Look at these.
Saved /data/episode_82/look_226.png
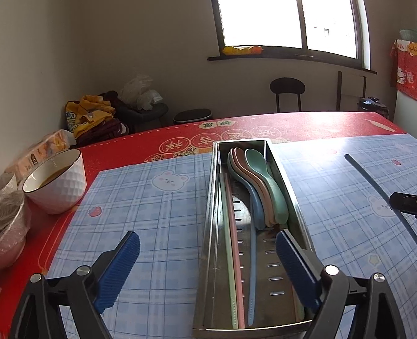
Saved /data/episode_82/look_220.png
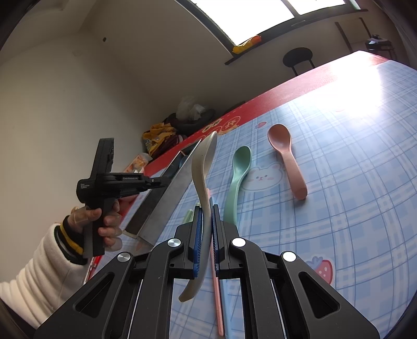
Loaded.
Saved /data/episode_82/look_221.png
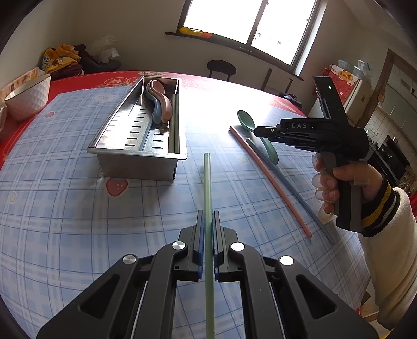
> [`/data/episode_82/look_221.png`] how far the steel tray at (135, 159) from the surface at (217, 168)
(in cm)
Close to 10.5 cm.
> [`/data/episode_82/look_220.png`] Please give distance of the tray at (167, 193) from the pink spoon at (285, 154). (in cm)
Estimated: 21.9 cm.
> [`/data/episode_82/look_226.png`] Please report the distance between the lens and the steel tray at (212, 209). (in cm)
It's roughly 18.9 cm from the lens.
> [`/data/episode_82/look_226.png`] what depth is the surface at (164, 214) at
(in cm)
I'd estimate 24.5 cm.
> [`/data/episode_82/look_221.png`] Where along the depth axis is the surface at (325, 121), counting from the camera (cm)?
14.3 cm from the camera.
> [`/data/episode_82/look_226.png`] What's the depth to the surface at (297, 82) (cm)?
About 105.7 cm.
